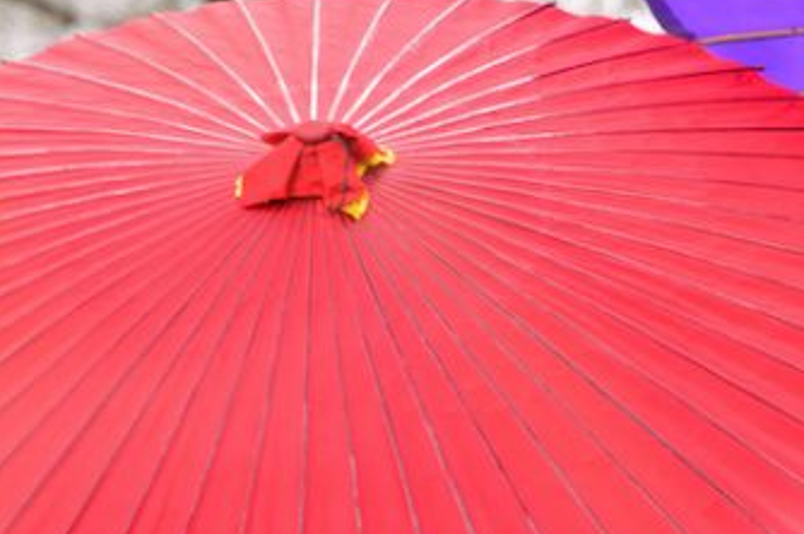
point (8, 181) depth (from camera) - 2.65 m
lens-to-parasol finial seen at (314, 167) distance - 2.52 m
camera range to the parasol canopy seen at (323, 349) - 2.46 m
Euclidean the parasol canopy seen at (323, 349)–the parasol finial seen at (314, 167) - 0.16 m
